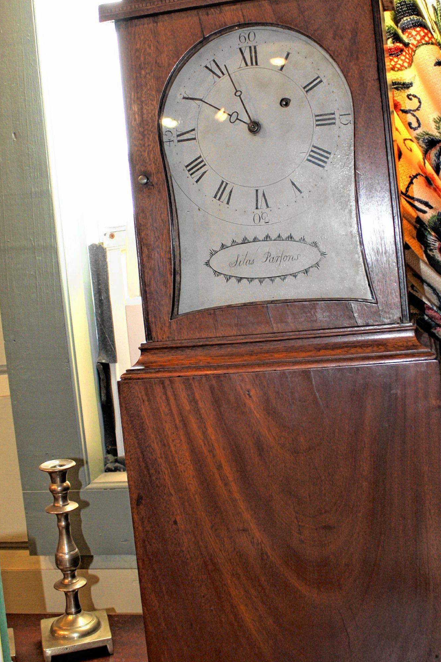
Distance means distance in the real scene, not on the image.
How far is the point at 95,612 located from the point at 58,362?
0.40 meters

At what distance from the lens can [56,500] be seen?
1.13 m

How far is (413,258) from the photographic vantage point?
1.11m

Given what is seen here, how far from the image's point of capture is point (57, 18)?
1.31 m

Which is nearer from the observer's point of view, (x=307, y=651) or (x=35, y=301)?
(x=307, y=651)

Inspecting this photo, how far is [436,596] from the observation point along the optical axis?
851 mm

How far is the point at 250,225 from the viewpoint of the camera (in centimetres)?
89

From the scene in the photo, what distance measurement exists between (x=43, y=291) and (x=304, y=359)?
61 cm

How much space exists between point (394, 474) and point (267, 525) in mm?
154

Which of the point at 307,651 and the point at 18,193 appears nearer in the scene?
the point at 307,651

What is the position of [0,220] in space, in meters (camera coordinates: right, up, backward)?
(-0.37, 0.19, -1.32)

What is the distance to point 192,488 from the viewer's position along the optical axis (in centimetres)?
90

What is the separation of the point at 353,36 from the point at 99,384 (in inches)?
31.4

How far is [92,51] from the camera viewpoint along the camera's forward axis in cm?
139

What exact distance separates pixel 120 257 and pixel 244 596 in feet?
2.31

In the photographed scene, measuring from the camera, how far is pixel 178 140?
0.91 meters

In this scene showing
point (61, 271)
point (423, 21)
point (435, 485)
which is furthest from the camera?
point (61, 271)

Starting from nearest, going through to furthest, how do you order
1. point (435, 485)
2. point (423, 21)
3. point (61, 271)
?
point (435, 485) → point (423, 21) → point (61, 271)

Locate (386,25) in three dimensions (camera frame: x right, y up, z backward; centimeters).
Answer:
(23, 42, -105)

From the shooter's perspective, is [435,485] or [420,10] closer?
[435,485]

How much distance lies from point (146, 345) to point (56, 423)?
472 millimetres

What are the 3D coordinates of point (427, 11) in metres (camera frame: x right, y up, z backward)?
(0.29, 0.44, -1.04)

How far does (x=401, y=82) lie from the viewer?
105cm
